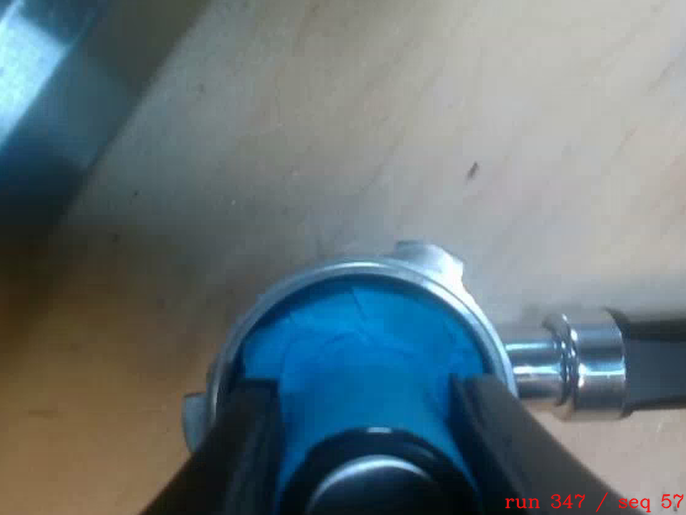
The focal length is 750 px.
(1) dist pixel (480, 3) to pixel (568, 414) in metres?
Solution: Around 0.098 m.
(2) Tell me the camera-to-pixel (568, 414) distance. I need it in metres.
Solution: Around 0.163 m.
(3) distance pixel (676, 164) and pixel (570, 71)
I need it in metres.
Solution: Around 0.035 m.
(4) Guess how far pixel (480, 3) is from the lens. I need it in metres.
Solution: Around 0.182 m.
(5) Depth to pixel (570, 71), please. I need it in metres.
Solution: Around 0.184 m.
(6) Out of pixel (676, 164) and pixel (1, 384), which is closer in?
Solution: Pixel (1, 384).
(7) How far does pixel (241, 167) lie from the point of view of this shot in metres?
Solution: Around 0.171 m.
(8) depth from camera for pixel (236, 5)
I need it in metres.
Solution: Around 0.173 m.
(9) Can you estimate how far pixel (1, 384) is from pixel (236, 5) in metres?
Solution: Around 0.099 m.
